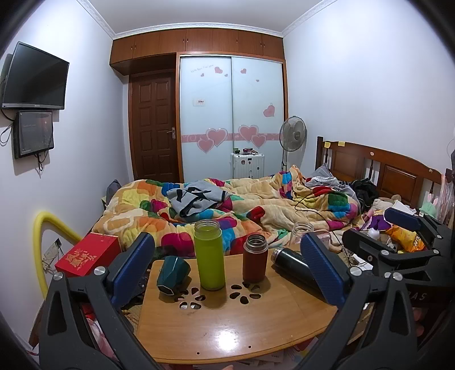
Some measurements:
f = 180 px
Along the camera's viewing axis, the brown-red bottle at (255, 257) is 36.9 cm out.
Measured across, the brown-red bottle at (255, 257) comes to 5.8 cm.
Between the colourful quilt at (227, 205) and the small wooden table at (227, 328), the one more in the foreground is the small wooden table.
